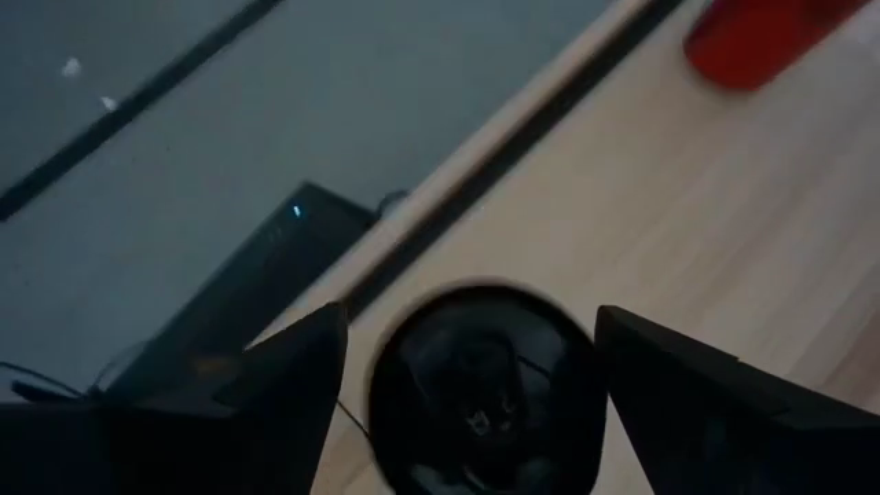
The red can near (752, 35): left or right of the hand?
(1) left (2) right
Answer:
2
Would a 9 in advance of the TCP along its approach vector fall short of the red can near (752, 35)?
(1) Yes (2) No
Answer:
2
